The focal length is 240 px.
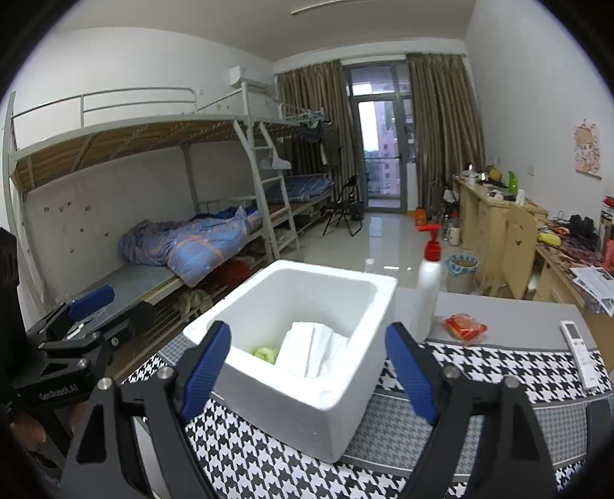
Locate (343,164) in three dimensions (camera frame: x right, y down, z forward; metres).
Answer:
(0.592, -1.580, 3.599)

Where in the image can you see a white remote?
(580, 351)

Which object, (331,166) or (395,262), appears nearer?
(395,262)

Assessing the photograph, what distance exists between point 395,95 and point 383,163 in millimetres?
1223

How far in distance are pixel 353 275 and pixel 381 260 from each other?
2.113 m

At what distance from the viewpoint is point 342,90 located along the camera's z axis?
120.03 inches

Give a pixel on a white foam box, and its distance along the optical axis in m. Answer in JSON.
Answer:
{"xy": [307, 407], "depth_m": 0.135}

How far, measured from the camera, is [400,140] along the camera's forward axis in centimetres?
322.3

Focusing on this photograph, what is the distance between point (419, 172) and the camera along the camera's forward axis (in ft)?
10.296

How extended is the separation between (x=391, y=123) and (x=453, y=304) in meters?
3.742

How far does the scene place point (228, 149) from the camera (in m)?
2.844

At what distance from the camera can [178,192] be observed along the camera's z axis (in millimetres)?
2242

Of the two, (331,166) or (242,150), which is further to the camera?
(331,166)

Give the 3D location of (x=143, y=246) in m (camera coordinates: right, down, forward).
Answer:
(-1.340, -0.125, 1.583)

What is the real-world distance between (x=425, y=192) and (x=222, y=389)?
147.99 inches

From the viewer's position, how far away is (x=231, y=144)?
2.878 metres

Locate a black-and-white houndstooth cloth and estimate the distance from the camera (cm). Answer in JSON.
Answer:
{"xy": [480, 369], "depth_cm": 27.2}

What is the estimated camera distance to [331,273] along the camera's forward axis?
29.1 centimetres

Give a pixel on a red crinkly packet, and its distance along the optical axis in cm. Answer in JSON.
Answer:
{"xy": [464, 326], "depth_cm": 33.7}

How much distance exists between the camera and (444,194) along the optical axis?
260.2cm

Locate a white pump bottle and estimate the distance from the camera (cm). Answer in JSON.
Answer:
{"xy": [430, 292], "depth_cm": 31.5}

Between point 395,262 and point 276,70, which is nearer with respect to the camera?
point 395,262
